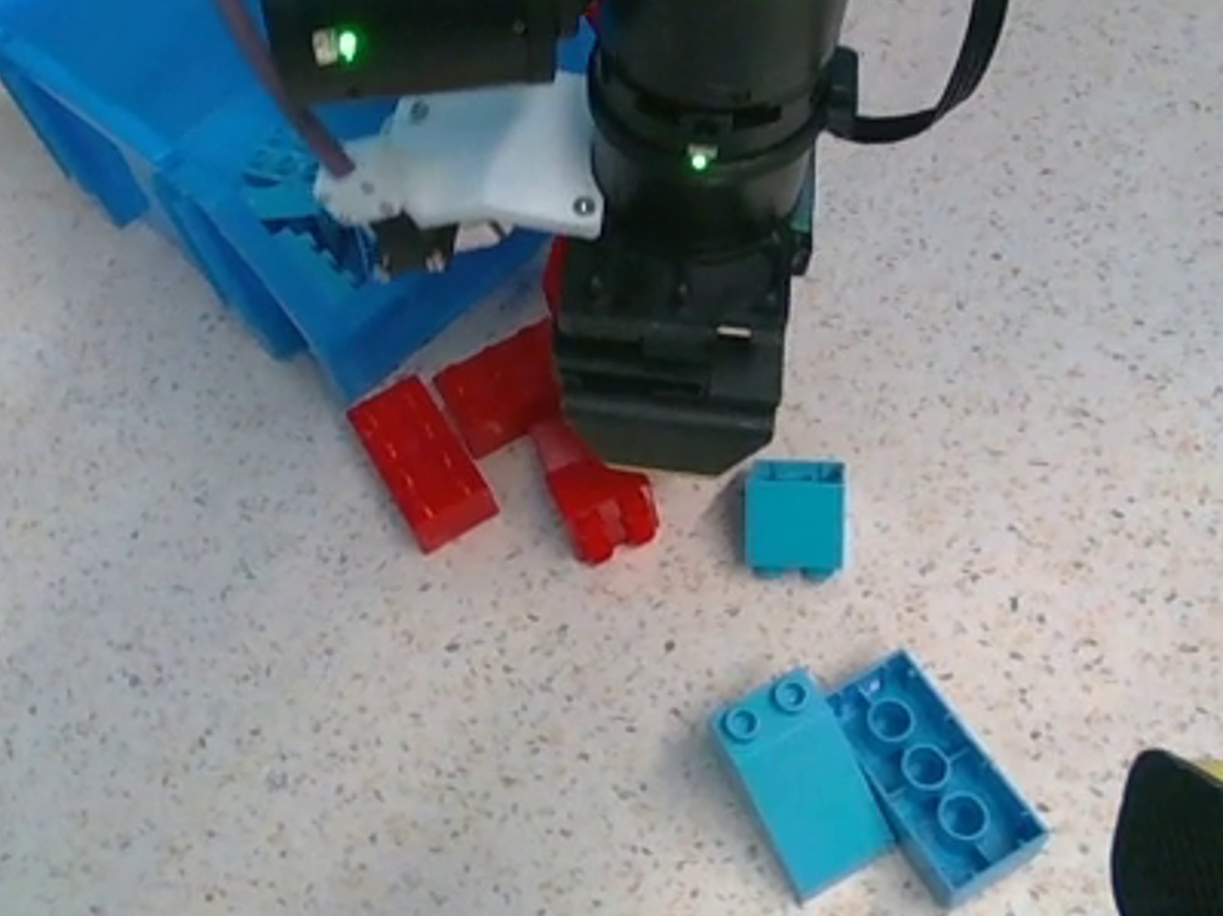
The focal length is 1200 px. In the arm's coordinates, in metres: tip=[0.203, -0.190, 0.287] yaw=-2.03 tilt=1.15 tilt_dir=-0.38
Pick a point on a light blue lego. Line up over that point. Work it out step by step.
Light blue lego: pixel (783, 742)
Spot straight below the gripper: below the image
Error right in the image ~ 0.021 m
Error up in the image ~ 0.097 m
Image right, in the arm's axes = (cos(yaw), sin(yaw)) = (cos(-2.03), sin(-2.03)) = (-0.443, -0.896)
Image up, in the arm's axes = (-sin(yaw), cos(yaw)) = (0.896, -0.443)
Move = error right * image right + error up * image up = 0.021 * (-0.443, -0.896) + 0.097 * (0.896, -0.443) = (0.078, -0.062) m
Target = tip + move = (0.203, -0.190) + (0.078, -0.062) = (0.281, -0.252) m
Distance to move = sqrt(0.078**2 + (-0.062)**2) = 0.100 m
Lined up before moving (within 0.02 m)? 0.100 >= 0.02, so no
